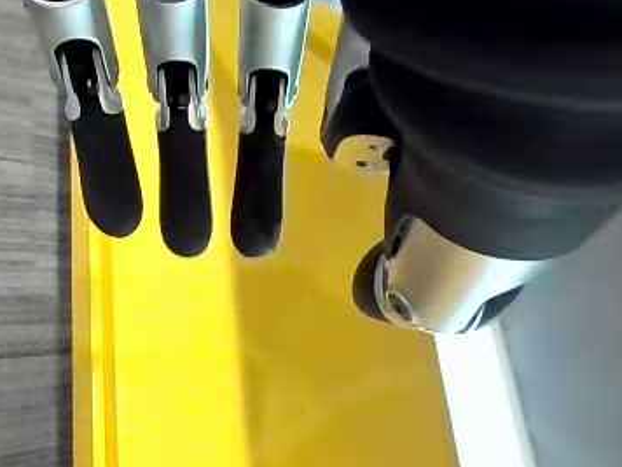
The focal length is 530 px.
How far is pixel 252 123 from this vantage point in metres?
0.13

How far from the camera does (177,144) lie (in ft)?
0.44

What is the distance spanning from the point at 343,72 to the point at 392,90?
41 mm

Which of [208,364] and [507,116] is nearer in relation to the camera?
[507,116]

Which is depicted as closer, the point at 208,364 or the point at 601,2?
the point at 601,2

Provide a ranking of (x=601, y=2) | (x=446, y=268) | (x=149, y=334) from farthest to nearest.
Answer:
(x=149, y=334) > (x=446, y=268) > (x=601, y=2)

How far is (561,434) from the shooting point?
3.004ft

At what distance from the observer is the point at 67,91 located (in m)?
0.11

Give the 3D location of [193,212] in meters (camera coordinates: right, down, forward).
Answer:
(-0.032, -0.006, 0.139)

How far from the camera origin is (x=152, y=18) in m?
0.12

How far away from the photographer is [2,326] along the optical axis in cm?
55.2

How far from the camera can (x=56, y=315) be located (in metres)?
0.59

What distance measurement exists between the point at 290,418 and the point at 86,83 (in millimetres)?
451

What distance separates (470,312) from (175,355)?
0.40 m

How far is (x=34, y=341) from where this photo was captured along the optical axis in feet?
1.86

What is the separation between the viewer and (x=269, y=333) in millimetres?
520

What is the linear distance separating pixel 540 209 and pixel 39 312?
0.62 m

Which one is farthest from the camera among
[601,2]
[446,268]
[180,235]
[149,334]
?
[149,334]

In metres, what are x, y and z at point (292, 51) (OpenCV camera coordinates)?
(-0.005, -0.047, 0.131)

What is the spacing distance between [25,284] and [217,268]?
0.24m

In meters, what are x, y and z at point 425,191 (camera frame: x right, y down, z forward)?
(0.015, -0.006, 0.069)

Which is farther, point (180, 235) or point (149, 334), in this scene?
point (149, 334)
